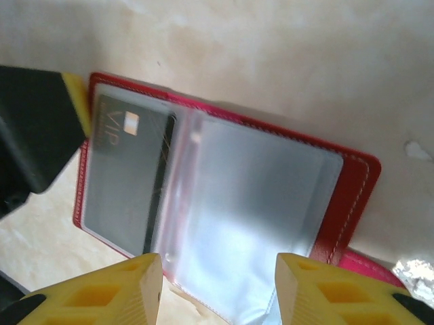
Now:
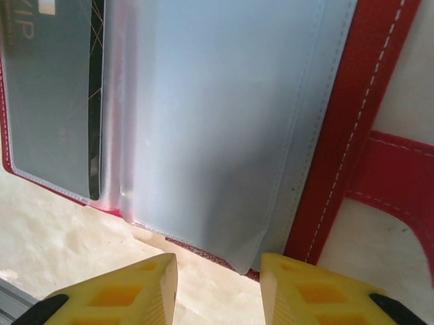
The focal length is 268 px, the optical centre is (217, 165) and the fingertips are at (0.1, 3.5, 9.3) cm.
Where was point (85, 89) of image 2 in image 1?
[150, 187]
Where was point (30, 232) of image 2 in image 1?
[80, 271]
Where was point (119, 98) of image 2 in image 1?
[174, 197]
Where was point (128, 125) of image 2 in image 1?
[178, 214]
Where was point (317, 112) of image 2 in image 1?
[314, 230]
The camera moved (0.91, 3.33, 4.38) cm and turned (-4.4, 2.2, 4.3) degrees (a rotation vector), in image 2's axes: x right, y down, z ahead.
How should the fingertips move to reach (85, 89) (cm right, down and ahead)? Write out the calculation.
In image 1: (150, 187)
Lens distortion: small
Without the rotation = (150, 187) rotated by (4.4, -2.2, -4.3) degrees = (140, 172)
Shift in y = 172 - 89 = 83 px
Pixels from centre = 172 - 165 = 7 px
Depth = (focal length * move down - pixels from centre * move ahead) / shift = (268 * 3.33 - 7 * 4.38) / 83 = (892.44 - 30.66) / 83 = 861.78 / 83 = 10.4 cm
Right of the camera = (x - centre x) * depth / focal length = (85 - 217) * 10.4 / 268 = -5.1 cm
Down from the camera = (y - centre y) * depth / focal length = (89 - 165) * 10.4 / 268 = -2.9 cm
From the fingertips = (right, down, depth) - fingertips = (-5.1, -2.9, 10.4) - (0.1, 3.5, 9.3) = (-5.2, -6.4, 1.1) cm
Between the fingers? no
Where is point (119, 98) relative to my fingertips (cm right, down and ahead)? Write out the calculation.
In image 1: (174, 197)
Lens distortion: small
Without the rotation = (174, 197) rotated by (4.4, -2.2, -4.3) degrees = (165, 180)
Shift in y = 180 - 98 = 82 px
Pixels from centre = 180 - 165 = 15 px
Depth = (focal length * move down - pixels from centre * move ahead) / shift = (268 * 3.33 - 15 * 4.38) / 82 = (892.44 - 65.7) / 82 = 826.74 / 82 = 10.1 cm
Right of the camera = (x - centre x) * depth / focal length = (119 - 217) * 10.1 / 268 = -3.7 cm
Down from the camera = (y - centre y) * depth / focal length = (98 - 165) * 10.1 / 268 = -2.5 cm
From the fingertips = (right, down, depth) - fingertips = (-3.7, -2.5, 10.1) - (0.1, 3.5, 9.3) = (-3.8, -6.0, 0.8) cm
Between the fingers? no
